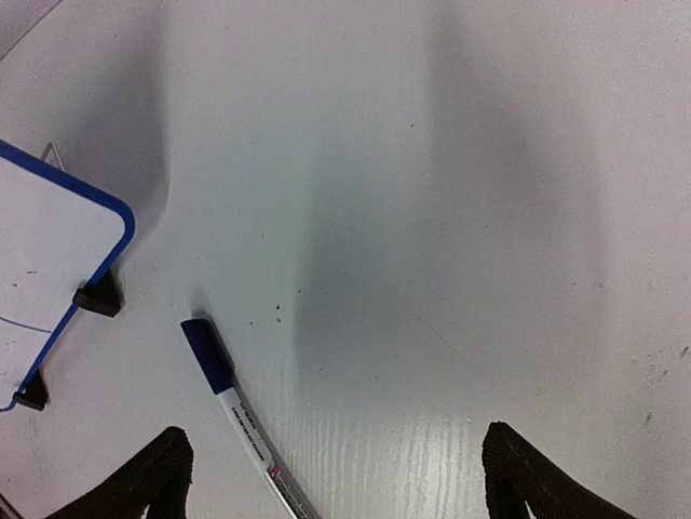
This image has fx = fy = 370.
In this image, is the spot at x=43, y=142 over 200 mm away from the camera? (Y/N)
Y

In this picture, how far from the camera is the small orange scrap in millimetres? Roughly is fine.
Small orange scrap not visible

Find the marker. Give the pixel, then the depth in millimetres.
x=232, y=404, 179 mm

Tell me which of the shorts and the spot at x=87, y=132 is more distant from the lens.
Can't see any shorts

